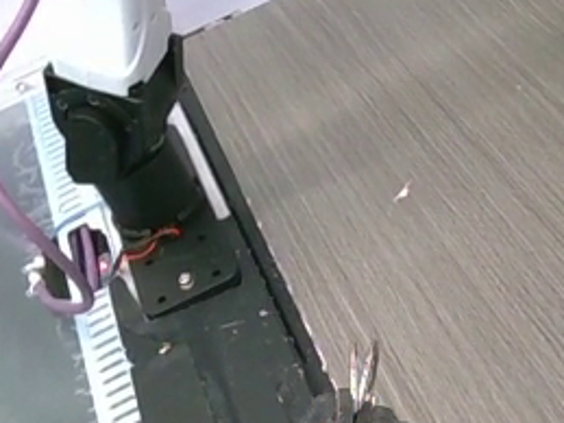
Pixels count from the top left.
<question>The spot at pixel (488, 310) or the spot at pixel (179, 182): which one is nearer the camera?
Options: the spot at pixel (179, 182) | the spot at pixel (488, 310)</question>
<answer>the spot at pixel (488, 310)</answer>
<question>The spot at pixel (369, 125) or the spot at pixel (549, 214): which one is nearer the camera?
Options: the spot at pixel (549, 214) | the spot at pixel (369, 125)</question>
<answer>the spot at pixel (549, 214)</answer>
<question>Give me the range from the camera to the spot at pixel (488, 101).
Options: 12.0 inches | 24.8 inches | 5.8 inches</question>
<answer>24.8 inches</answer>
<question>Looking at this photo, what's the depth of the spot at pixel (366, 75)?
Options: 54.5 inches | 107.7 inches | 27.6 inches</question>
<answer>27.6 inches</answer>
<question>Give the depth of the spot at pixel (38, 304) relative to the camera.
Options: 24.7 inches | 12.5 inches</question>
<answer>24.7 inches</answer>
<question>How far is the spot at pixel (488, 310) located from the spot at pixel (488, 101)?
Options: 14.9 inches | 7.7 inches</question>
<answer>7.7 inches</answer>
